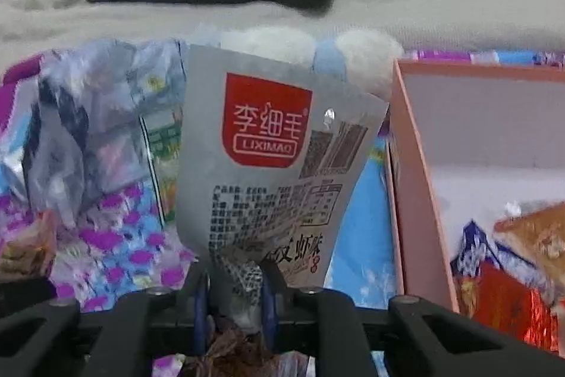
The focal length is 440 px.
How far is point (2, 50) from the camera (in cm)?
75.0
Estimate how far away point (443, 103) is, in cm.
38.2
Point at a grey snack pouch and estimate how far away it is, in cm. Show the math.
Position in the image: (270, 178)
Opposite edges: (240, 282), (291, 65)
Apparent size = √((291 - 240)² + (282 - 65)²) = 223 px
Physical size ≈ 5.9 cm
Depth = focal length × physical size / apparent size = 440 × 5.9 / 223 = 11.6 cm
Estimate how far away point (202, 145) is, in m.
0.108
